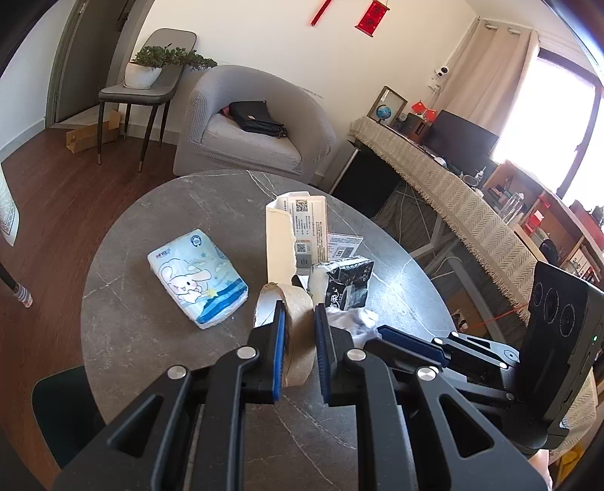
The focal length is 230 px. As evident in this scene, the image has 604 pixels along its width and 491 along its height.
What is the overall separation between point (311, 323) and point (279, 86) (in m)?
1.484

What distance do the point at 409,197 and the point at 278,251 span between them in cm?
164.1

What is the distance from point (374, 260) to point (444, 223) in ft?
3.117

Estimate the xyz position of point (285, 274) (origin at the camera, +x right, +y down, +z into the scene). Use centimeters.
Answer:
(-1.1, 1.9, 18.6)

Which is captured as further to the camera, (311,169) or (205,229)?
(311,169)

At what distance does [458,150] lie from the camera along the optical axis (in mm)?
1157

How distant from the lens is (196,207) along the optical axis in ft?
0.797

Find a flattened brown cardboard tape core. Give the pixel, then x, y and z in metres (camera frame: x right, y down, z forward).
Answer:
(299, 320), at (0.000, 0.035, 0.111)

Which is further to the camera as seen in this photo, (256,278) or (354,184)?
(354,184)

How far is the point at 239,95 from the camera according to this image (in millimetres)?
1111

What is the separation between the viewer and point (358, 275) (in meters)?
0.214

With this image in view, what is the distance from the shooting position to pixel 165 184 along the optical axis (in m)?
0.244

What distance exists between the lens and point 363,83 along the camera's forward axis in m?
1.288

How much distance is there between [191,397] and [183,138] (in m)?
1.057

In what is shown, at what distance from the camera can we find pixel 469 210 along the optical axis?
722 mm

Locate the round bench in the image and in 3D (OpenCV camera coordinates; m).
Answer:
(124,320), at (-0.125, 0.050, 0.124)

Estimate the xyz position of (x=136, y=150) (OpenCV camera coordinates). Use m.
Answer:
(-1.049, -0.644, 1.114)

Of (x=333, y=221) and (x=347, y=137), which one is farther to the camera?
(x=347, y=137)

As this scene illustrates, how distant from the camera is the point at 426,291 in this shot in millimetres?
348

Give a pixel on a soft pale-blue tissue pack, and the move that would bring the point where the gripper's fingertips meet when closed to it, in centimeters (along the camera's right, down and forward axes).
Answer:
[195,277], offset (-8.0, -1.4, 3.5)
